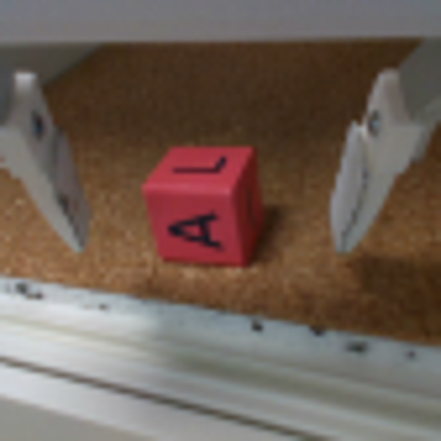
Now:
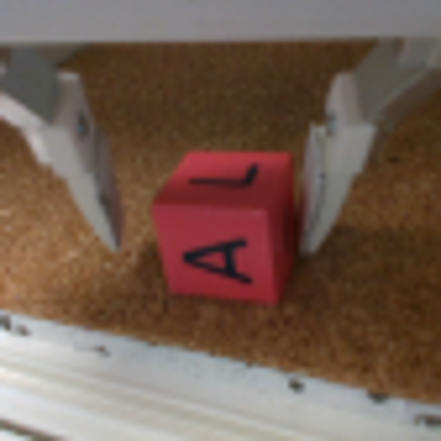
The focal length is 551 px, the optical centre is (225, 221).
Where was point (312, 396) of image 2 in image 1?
[269, 335]
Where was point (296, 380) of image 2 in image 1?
[257, 322]
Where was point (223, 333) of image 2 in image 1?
[200, 289]
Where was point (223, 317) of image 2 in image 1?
[200, 277]
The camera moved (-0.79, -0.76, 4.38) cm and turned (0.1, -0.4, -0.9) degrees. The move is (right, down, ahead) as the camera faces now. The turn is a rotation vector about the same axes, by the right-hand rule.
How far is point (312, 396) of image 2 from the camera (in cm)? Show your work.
Match in image 1: (269, 335)
Lens distortion: small
Without the rotation = (269, 335) rotated by (-0.1, 0.4, 0.9) degrees = (271, 337)
Parallax in y = 337 − 396 = -59 px
Pixels from centre = 337 − 221 = 116 px
Depth = (focal length × move down − pixels from centre × move ahead) / parallax = (551 × (-0.76) − 116 × 4.38) / (-59) = (-418.76 − 508.08) / (-59) = -926.84 / (-59) = 15.7 cm
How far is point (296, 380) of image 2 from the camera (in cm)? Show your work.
Match in image 1: (257, 322)
Lens distortion: small
Without the rotation = (257, 322) rotated by (-0.1, 0.4, 0.9) degrees = (259, 324)
Parallax in y = 324 − 380 = -56 px
Pixels from centre = 324 − 221 = 103 px
Depth = (focal length × move down − pixels from centre × move ahead) / parallax = (551 × (-0.76) − 103 × 4.38) / (-56) = (-418.76 − 451.14) / (-56) = -869.9 / (-56) = 15.5 cm
